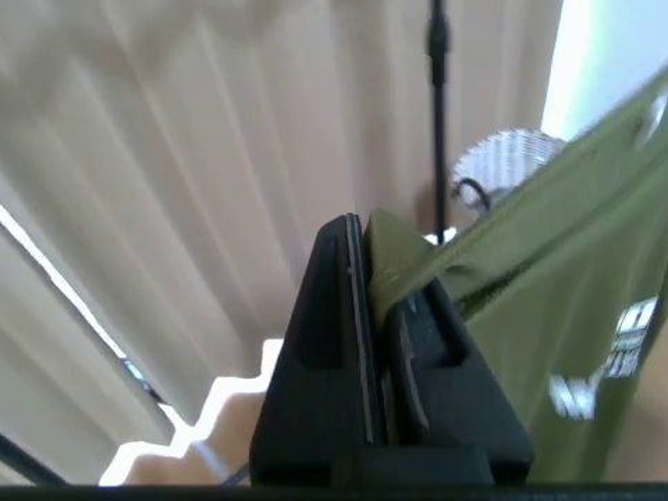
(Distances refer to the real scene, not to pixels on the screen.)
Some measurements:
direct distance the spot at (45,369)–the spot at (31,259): 0.200 m
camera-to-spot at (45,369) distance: 0.735 m
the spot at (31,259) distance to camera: 0.659 m
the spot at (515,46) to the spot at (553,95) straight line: 0.239 m
